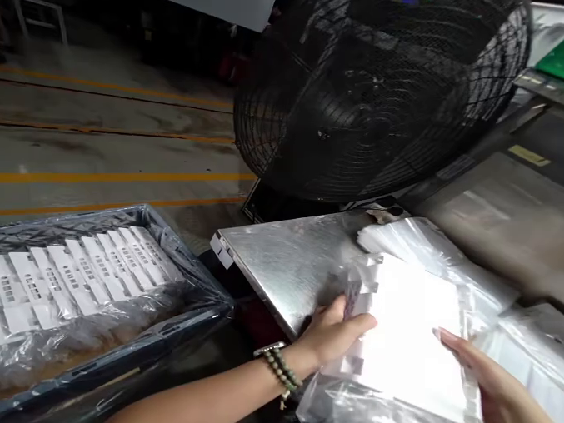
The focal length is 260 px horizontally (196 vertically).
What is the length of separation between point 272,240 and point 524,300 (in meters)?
0.570

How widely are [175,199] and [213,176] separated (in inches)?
12.97

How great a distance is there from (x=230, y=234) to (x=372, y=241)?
0.301 m

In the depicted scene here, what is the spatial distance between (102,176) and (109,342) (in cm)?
122.8

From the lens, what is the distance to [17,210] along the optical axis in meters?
1.073

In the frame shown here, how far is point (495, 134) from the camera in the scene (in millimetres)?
608

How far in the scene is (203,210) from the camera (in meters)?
1.728

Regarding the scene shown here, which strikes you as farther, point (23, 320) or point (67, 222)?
point (67, 222)

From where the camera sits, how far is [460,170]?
64.5cm

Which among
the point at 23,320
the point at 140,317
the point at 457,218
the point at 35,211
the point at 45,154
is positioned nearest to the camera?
the point at 23,320

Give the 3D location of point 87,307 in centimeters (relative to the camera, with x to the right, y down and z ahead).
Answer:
(-37.0, 23.8, 43.3)

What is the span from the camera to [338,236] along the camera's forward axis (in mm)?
596

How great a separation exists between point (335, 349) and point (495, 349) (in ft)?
1.227

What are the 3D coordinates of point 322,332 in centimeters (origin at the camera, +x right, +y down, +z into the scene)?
(4.5, 17.3, 26.0)

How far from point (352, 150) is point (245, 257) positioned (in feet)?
1.363

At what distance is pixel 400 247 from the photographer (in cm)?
53.3

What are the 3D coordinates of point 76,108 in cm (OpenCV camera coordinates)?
(-143.4, -93.3, 190.3)

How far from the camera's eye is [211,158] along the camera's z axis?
203.3 cm

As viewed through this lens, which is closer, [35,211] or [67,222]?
[67,222]

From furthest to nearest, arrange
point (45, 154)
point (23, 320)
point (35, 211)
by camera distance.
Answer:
point (45, 154), point (35, 211), point (23, 320)

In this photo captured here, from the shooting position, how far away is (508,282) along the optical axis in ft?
1.917

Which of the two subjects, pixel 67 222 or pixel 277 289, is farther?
pixel 67 222

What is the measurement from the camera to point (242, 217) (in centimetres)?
167.4
